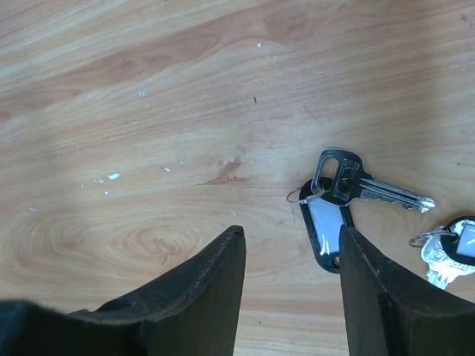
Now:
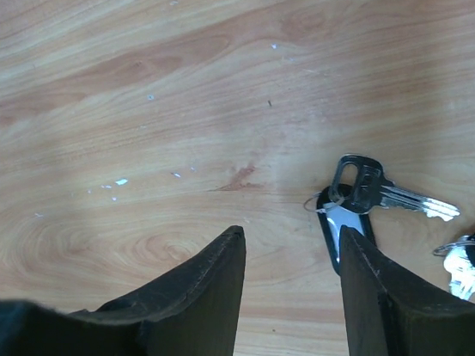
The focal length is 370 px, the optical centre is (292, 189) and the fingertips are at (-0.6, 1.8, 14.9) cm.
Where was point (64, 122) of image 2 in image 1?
[59, 118]
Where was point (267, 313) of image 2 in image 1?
[253, 305]
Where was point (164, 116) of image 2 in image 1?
[155, 112]
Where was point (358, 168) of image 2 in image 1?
[339, 161]
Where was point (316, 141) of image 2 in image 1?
[298, 136]
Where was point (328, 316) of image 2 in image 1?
[311, 308]
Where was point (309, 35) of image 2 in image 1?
[292, 34]
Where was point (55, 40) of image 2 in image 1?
[51, 39]
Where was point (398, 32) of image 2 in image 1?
[375, 31]
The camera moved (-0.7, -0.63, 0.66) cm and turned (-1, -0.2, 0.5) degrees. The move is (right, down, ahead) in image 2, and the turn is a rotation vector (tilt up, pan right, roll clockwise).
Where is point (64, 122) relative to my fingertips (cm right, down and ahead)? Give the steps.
Same point in image 1: (59, 118)
Lens distortion: small
Corrected for the turn = (59, 118) rotated by (1, 0.2, -0.5) degrees = (59, 113)
Shift in y = 113 − 122 = -9 px, too small to triangulate
Depth by eye ≈ 20.2 cm
Right of the camera ≈ -12.6 cm
Down from the camera ≈ -3.7 cm
Offset = (right, down, depth) − fingertips = (-12.6, -3.7, 20.2) − (-0.6, 1.8, 14.9) = (-12.0, -5.5, 5.3) cm
Would the fingertips close on that exact spot? no
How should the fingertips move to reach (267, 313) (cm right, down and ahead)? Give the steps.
Same point in image 1: (253, 305)
Lens distortion: small
Corrected for the turn = (253, 305) rotated by (1, 0.2, -0.5) degrees = (255, 298)
Shift in y = 298 − 313 = -15 px
Pixels from centre = 298 − 189 = 109 px
Depth = (focal length × move down − pixels from centre × move ahead) ÷ shift = (370 × (-0.63) − 109 × 0.66) ÷ (-15) = (-233.1 − 71.94) ÷ (-15) = -305.04 ÷ (-15) = 20.3 cm
Right of the camera = (x − centre x) × depth ÷ focal length = (267 − 292) × 20.3 ÷ 370 = -1.4 cm
Down from the camera = (y − centre y) × depth ÷ focal length = (313 − 189) × 20.3 ÷ 370 = 6.8 cm
Offset = (right, down, depth) − fingertips = (-1.4, 6.8, 20.3) − (-0.6, 1.8, 14.9) = (-0.8, 5.0, 5.4) cm
Would the fingertips close on that exact spot? no
